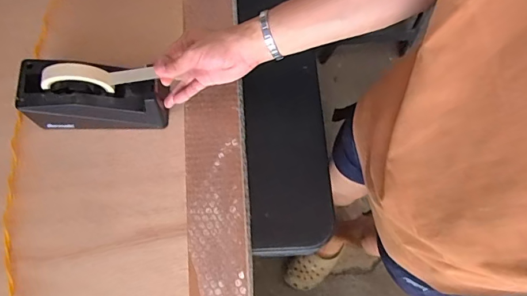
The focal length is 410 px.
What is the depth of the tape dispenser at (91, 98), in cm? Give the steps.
Opposite edges: (15, 94), (167, 94)
Physical span ≈ 21.6 cm
Apparent span = 167 - 15 = 152 px
Distance = focal length × physical span / apparent span = 410 × 21.6 / 152 = 58.3 cm
